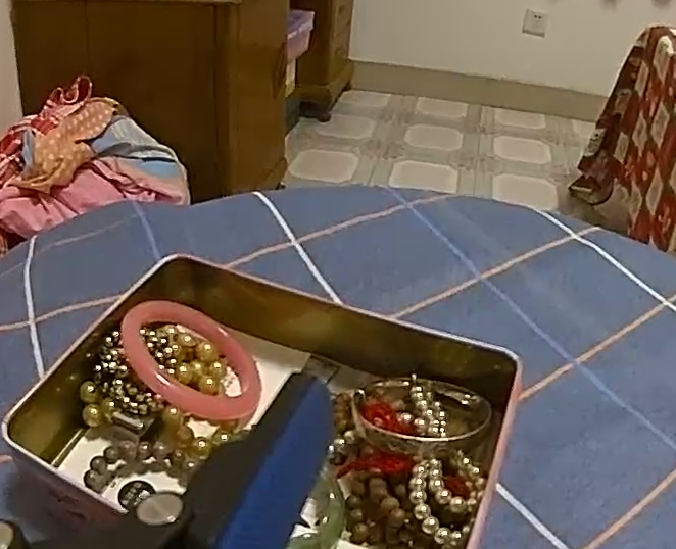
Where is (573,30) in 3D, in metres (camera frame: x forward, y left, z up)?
(2.061, -0.837, 0.906)

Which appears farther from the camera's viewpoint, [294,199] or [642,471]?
[294,199]

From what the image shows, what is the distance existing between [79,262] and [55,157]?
2.646 ft

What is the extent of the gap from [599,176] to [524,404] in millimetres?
1421

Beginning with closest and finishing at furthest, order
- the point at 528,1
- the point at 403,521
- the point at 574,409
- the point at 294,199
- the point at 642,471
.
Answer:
the point at 403,521
the point at 642,471
the point at 574,409
the point at 294,199
the point at 528,1

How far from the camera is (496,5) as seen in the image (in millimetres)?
2082

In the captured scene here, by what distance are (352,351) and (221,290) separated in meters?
0.08

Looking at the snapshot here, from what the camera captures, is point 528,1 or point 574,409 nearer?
point 574,409

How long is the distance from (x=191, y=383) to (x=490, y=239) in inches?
9.30

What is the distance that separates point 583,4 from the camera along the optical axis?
1.99 meters

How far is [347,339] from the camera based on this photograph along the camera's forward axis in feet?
1.08

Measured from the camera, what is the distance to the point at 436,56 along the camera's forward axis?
225.8 cm

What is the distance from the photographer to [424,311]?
1.258 ft

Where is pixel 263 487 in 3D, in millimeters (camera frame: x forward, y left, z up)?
(91, 12, -32)

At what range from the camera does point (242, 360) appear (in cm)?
33.5

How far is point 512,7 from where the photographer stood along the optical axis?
2.07 m

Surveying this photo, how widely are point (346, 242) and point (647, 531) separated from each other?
0.27 meters

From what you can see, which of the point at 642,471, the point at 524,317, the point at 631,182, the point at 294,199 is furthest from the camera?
the point at 631,182

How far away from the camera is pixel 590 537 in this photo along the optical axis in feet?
0.83

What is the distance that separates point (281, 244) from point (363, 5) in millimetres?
2022

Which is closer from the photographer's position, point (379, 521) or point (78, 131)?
point (379, 521)

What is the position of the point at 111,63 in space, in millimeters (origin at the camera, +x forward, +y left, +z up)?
(1237, 509, 427)

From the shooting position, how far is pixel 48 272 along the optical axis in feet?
1.28
